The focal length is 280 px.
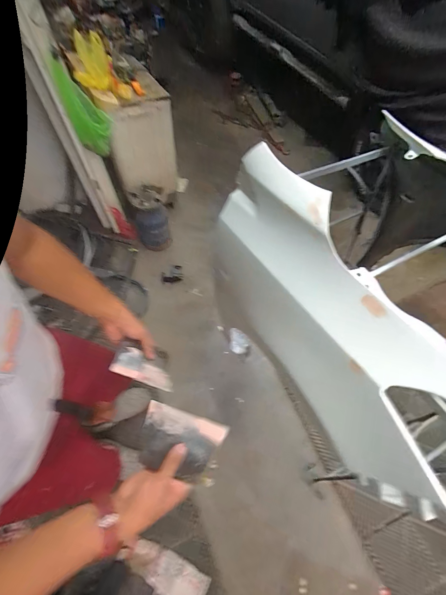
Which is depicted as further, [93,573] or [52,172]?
[52,172]

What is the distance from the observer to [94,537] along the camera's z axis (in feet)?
1.22

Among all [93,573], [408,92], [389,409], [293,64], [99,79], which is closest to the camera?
[389,409]

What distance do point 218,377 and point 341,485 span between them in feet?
2.27

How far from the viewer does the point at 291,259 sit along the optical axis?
0.64m

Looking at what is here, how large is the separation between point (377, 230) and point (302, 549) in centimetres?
126.6

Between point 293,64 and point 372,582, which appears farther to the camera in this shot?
point 293,64

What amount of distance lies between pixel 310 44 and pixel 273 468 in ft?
8.21

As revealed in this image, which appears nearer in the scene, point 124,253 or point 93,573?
point 93,573

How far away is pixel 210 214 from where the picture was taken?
6.570 ft

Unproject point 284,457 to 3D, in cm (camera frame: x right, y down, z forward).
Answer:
(27.1, 70.2, 124.7)

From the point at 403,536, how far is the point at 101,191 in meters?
2.13

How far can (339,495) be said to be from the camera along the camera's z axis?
117.9 centimetres

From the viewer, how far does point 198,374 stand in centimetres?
145.0

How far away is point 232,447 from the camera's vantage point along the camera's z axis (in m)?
1.28

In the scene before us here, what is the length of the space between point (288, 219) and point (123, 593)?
4.501 ft

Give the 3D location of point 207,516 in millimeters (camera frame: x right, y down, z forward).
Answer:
(-61, 882, 1146)

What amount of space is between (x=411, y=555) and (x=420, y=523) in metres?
0.12

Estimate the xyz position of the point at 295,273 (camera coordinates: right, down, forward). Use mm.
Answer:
(163, -55, 635)

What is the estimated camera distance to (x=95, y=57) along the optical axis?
129.8 centimetres

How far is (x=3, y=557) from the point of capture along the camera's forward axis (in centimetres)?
33.2

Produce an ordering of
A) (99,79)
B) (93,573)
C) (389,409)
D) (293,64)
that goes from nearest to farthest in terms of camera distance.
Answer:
(389,409) → (93,573) → (99,79) → (293,64)

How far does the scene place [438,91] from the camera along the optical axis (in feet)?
4.85
